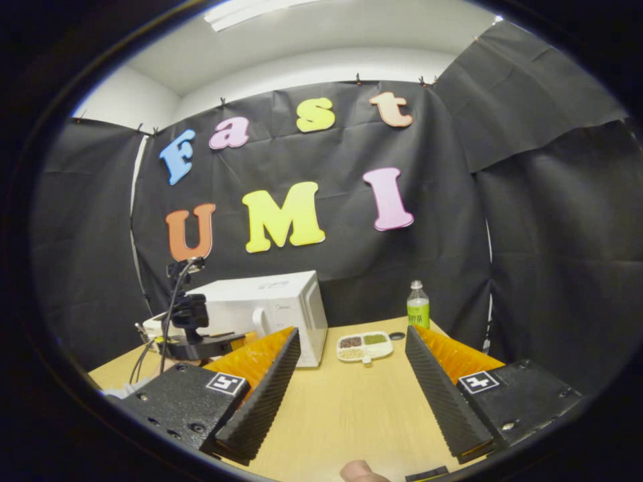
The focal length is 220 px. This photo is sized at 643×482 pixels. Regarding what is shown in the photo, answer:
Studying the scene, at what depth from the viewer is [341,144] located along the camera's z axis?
2.995 ft

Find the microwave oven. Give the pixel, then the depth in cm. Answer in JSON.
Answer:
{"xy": [269, 312], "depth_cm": 47.1}

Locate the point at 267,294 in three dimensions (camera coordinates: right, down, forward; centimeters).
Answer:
(-13.5, 14.9, 50.2)

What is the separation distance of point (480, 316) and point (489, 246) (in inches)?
15.58

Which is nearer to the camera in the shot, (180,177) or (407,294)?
(407,294)

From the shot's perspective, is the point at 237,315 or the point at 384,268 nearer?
the point at 237,315

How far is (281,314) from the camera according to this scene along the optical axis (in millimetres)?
473

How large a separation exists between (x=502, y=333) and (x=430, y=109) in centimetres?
133.2

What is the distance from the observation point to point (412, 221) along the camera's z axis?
0.841m

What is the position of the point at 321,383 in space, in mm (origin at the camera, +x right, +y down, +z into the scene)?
(-11, 394, 413)

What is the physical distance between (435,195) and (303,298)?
740 millimetres

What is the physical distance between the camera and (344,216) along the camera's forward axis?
89.0cm

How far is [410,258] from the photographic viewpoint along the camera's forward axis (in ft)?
2.743

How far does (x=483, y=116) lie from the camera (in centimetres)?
55.6

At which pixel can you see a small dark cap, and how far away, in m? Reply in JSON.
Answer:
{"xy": [396, 335], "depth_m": 0.624}

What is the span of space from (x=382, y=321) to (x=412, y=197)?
607 mm

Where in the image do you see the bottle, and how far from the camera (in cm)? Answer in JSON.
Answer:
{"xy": [418, 308], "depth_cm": 51.5}

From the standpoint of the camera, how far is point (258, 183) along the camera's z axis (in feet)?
3.111

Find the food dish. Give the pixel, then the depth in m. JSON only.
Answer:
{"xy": [364, 345], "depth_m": 0.583}

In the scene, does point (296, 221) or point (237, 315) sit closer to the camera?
point (237, 315)

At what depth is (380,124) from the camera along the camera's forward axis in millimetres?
872
